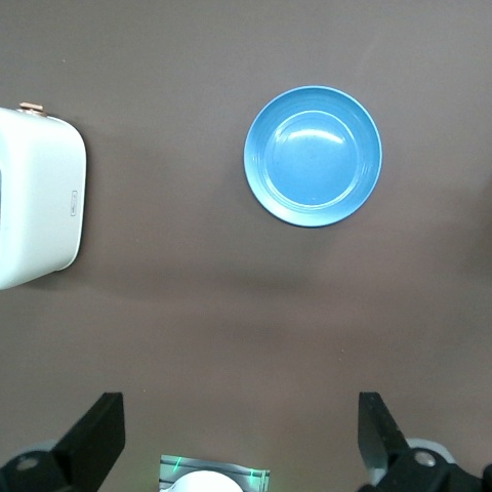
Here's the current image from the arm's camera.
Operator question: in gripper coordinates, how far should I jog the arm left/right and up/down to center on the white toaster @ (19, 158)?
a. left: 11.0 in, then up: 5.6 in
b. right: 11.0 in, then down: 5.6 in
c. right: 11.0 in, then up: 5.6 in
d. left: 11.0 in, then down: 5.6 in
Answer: a.
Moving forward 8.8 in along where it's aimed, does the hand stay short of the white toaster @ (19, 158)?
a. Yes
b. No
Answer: a.
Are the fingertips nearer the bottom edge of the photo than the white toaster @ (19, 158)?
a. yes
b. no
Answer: a.
